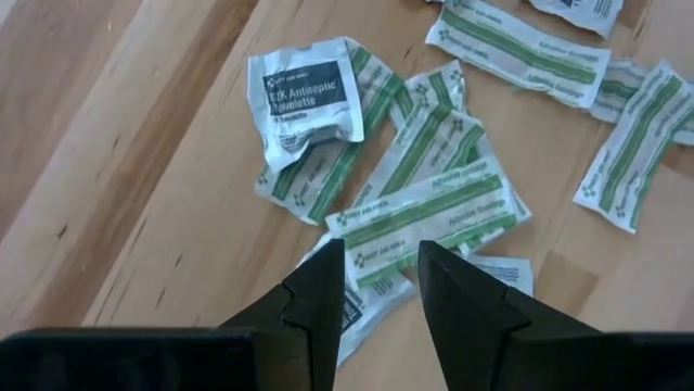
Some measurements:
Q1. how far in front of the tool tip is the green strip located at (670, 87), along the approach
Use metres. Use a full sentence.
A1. Along the gripper's pointing direction, the green strip located at (670, 87) lies ahead of the fingertips by 0.099 metres.

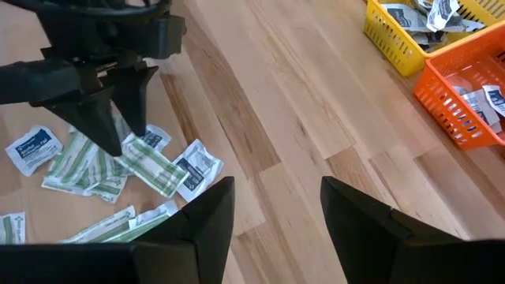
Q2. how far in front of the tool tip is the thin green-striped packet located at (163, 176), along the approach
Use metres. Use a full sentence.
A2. Along the gripper's pointing direction, the thin green-striped packet located at (163, 176) lies ahead of the fingertips by 0.154 metres.

